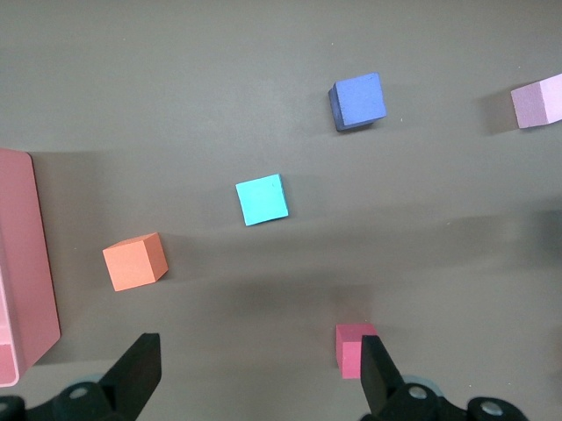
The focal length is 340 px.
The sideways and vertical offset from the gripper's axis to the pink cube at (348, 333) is 4.3 inches to the right and 6.1 inches down.
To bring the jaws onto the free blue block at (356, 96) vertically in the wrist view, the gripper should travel 7.6 inches up.
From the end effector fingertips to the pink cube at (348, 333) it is 15.7 inches.
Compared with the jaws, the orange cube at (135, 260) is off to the left.
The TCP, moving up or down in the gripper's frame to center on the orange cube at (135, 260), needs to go 1.2 inches down.
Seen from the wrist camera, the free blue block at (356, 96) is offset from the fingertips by 4.2 inches to the right.
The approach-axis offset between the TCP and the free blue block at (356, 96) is 12.0 inches.
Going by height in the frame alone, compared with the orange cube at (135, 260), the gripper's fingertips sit lower.
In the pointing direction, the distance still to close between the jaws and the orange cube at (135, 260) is 12.0 inches.
